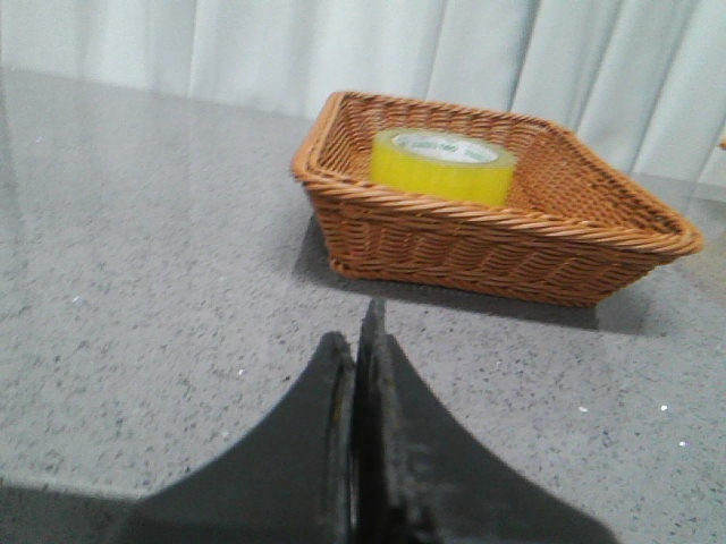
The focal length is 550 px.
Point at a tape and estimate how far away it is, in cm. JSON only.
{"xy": [442, 167], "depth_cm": 38.4}
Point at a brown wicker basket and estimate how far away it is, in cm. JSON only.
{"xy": [488, 243], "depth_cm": 31.3}
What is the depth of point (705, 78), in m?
0.731
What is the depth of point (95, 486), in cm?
18.5
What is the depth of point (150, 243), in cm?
35.0
